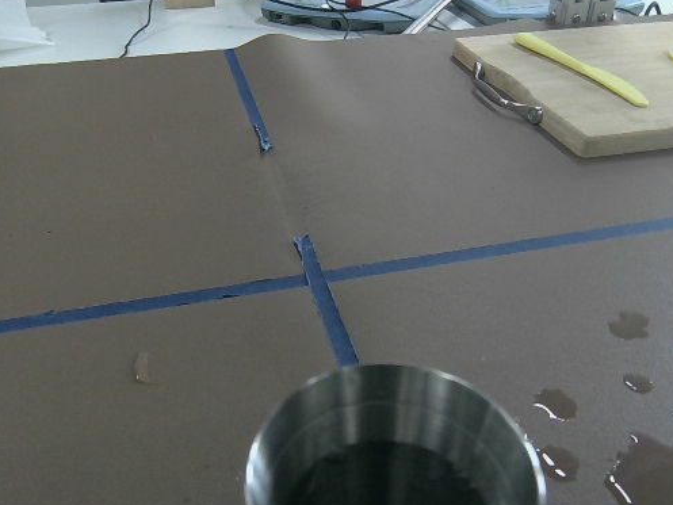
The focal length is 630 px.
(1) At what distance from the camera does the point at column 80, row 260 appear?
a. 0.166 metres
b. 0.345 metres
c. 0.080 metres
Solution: b
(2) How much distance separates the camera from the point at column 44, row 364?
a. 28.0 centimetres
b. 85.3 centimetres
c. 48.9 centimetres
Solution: a
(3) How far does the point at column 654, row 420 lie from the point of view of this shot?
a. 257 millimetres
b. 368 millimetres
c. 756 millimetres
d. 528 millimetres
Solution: a
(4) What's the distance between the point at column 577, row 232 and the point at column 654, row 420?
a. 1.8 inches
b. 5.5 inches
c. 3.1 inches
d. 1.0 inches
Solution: b
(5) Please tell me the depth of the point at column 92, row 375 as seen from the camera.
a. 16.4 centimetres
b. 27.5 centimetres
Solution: b
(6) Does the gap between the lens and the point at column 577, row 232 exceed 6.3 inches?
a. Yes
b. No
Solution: a
